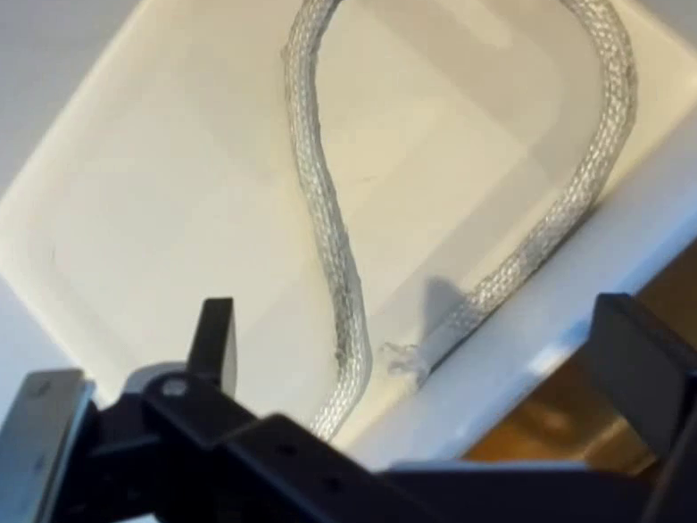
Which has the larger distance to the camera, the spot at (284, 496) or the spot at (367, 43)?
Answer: The spot at (367, 43) sits farther back.
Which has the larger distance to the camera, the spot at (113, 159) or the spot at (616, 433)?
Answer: The spot at (113, 159) sits farther back.
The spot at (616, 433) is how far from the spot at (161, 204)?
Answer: I'd say 27.0 centimeters.
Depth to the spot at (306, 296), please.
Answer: Maybe 35.8 centimeters.
